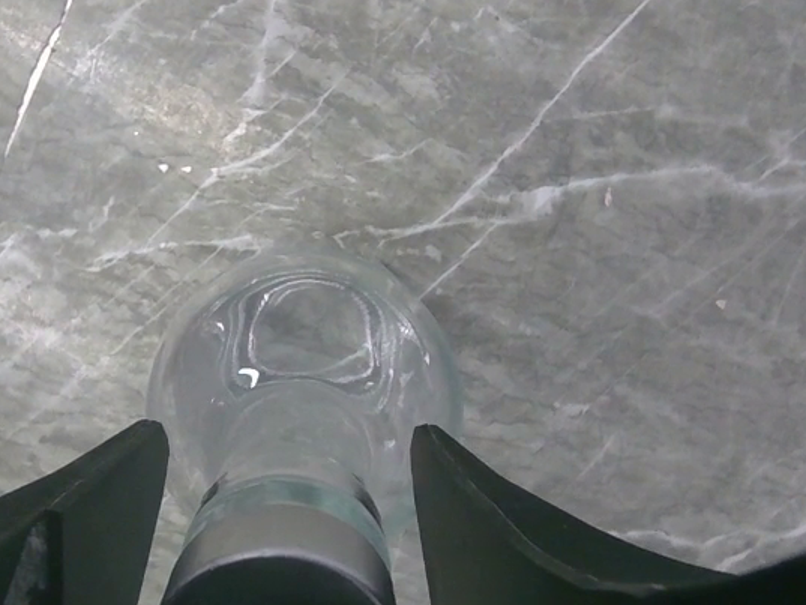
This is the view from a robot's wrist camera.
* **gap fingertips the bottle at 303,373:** 16.9 cm
